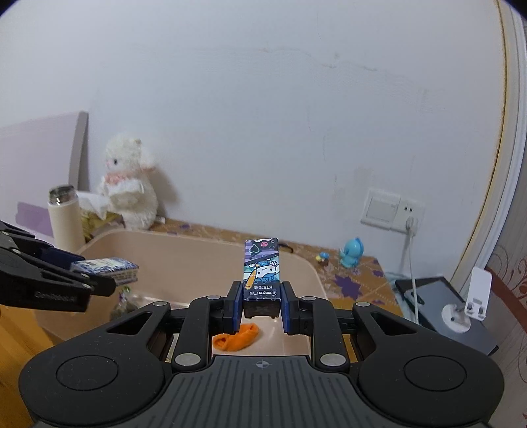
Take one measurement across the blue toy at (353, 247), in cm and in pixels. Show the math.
True span ≈ 7.6 cm
Endpoints: (344, 267), (358, 237)
Apparent span = √((358 - 344)² + (267 - 237)²) = 33 px
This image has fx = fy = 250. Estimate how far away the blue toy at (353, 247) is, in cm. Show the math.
Distance = focal length × true span / apparent span = 250 × 7.6 / 33 = 57.6 cm
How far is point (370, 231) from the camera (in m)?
0.59
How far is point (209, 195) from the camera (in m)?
0.60
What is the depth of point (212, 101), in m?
0.50
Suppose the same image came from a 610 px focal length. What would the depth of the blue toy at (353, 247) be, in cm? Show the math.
Distance = focal length × true span / apparent span = 610 × 7.6 / 33 = 140.5 cm
